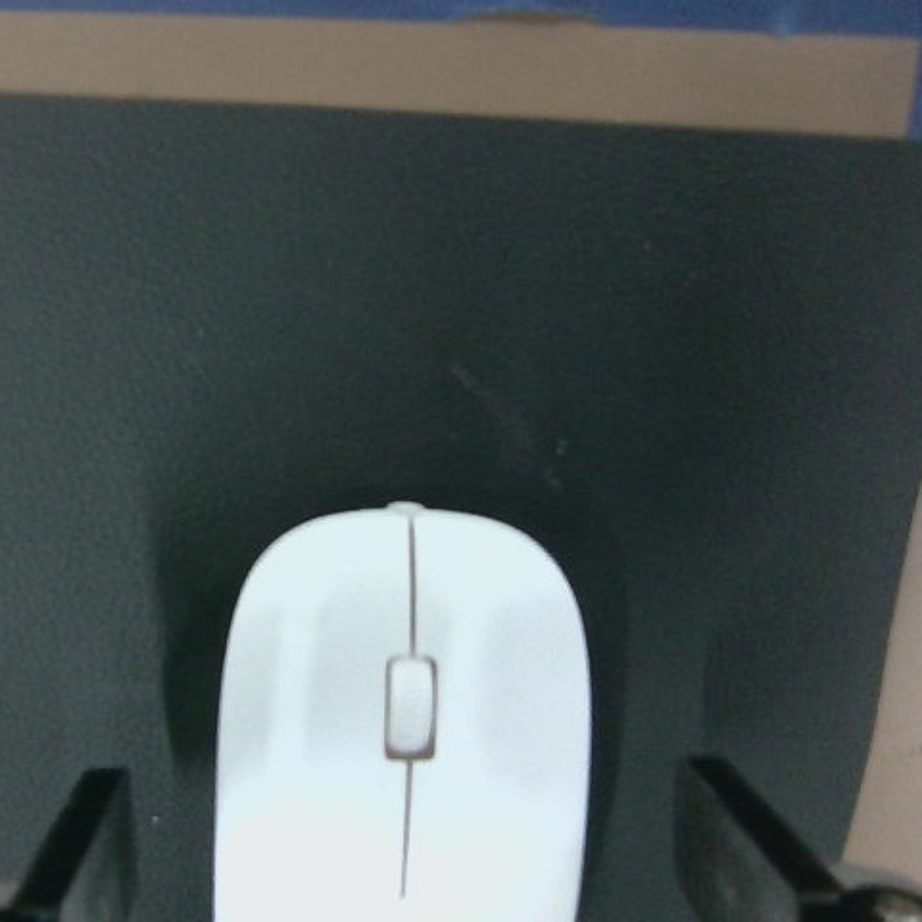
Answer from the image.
Query: in my own camera frame should I move up or down so I'm pointing straight at the mouse
Result: up
Query: Compute the depth of the mouse in camera coordinates. No need to be exact.
Result: 132 mm
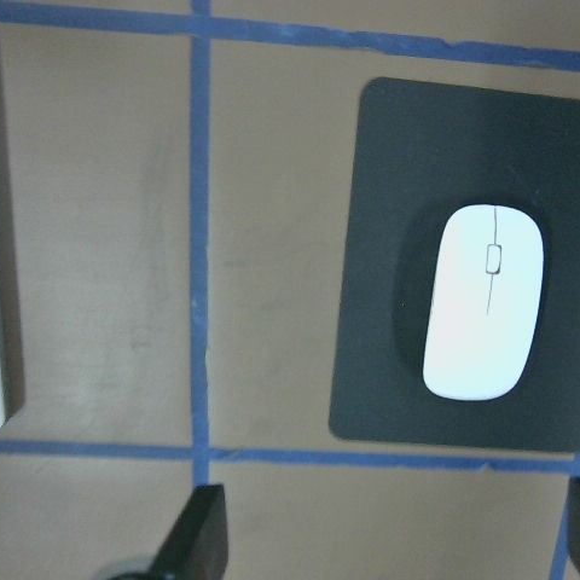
Query: in my own camera frame should I move up or down so I'm pointing straight at the mouse at pixel (487, 286)
Result: up
Query: Compute the depth of the mouse at pixel (487, 286) in camera coordinates. No need to be exact.
Result: 293 mm
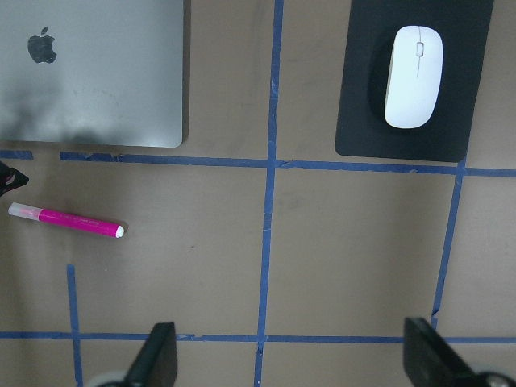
Query: in my own camera frame should I move up or down so I'm pointing straight at the mouse
Result: up
Query: Compute the depth of the mouse in camera coordinates. No need to be exact.
Result: 408 mm
